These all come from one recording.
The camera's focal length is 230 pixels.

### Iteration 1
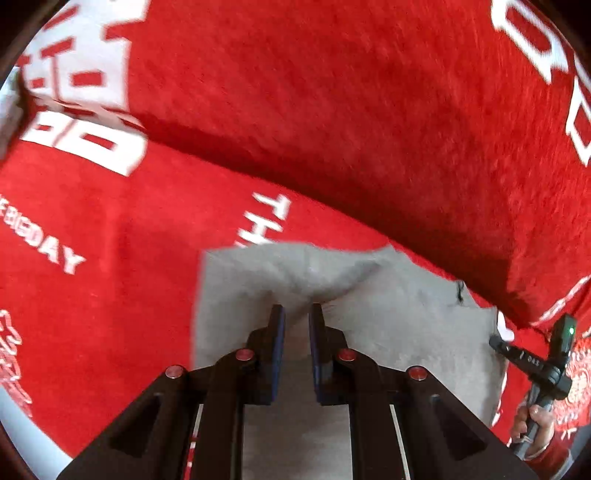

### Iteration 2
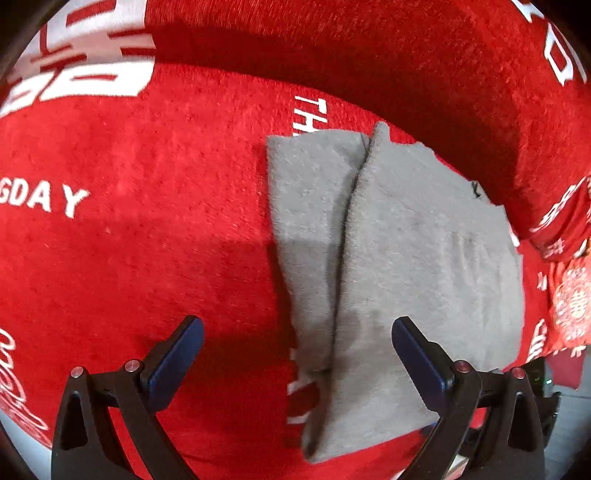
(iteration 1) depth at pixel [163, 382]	60 millimeters.
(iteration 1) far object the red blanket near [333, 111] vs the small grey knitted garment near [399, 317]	The small grey knitted garment.
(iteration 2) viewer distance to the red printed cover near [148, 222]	134 millimeters.
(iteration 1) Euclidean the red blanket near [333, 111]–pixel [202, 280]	160 millimeters.
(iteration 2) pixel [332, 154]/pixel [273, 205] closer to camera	Pixel [273, 205].
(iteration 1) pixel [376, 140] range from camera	134 millimeters.
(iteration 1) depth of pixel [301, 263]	191 millimeters.
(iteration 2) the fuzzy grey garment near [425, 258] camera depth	177 millimeters.
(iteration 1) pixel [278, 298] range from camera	175 millimeters.
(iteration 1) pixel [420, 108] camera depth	103 millimeters.
